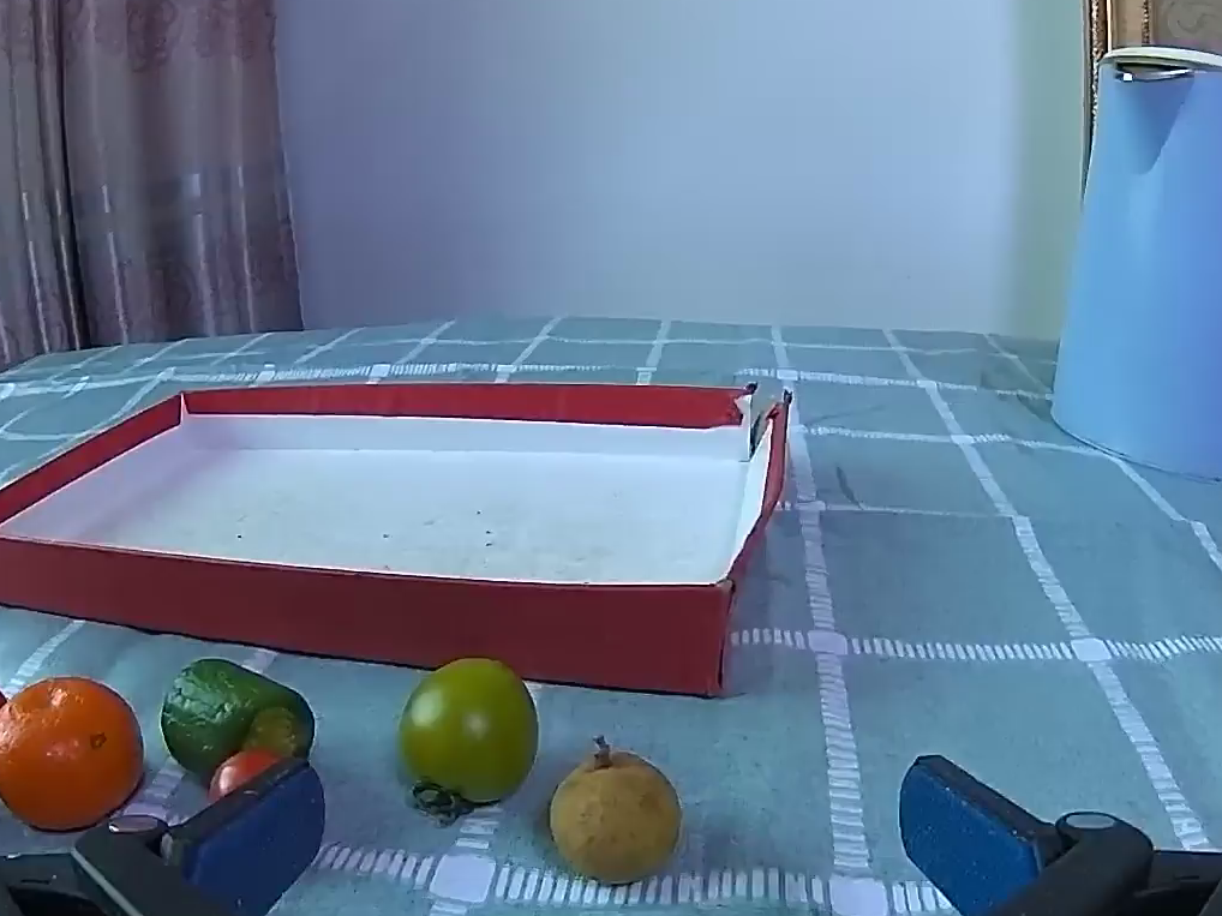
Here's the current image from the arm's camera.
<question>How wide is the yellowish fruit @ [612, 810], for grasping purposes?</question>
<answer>1.1 inches</answer>
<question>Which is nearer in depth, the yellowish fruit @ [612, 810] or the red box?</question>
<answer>The yellowish fruit</answer>
